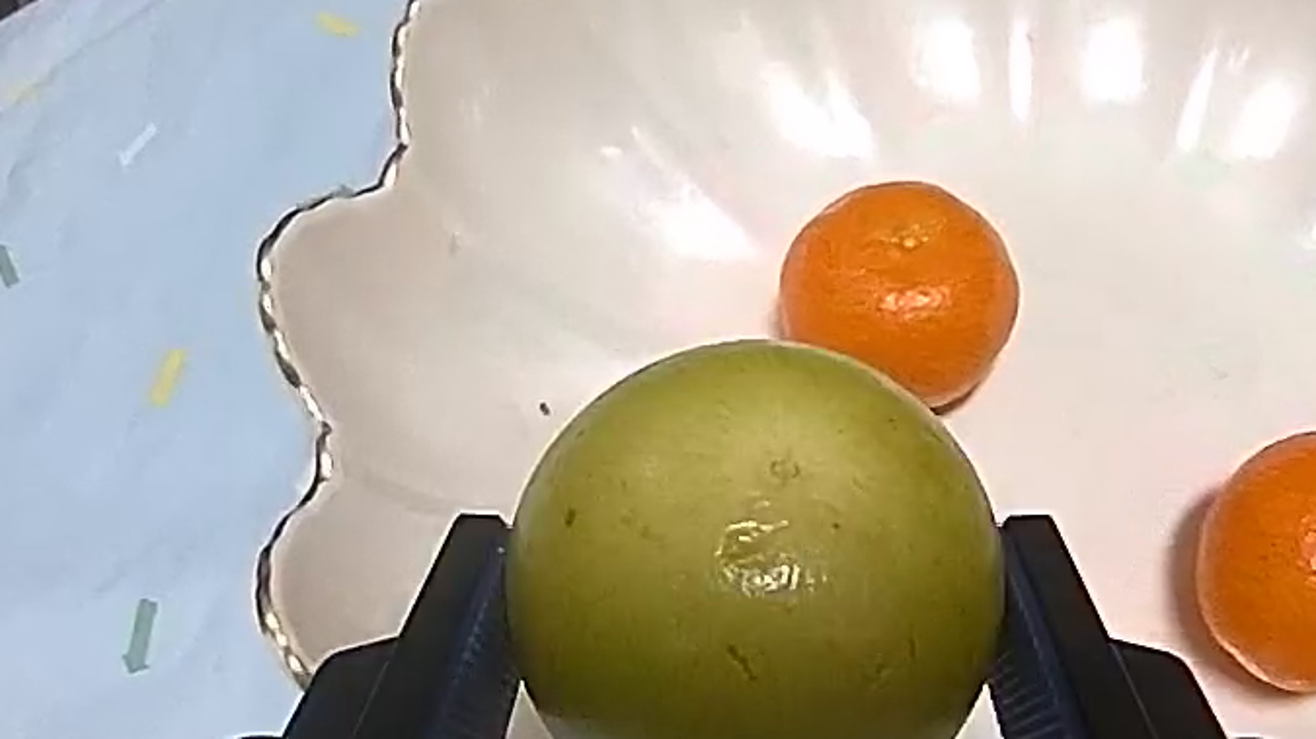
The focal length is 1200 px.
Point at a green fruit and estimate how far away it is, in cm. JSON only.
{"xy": [759, 554], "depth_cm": 8.9}
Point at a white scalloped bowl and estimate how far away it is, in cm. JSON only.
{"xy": [1277, 176], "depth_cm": 26.6}
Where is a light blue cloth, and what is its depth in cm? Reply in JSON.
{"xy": [34, 441], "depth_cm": 23.6}
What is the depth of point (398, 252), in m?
0.211
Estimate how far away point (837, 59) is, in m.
0.272
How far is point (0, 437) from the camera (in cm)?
23.6
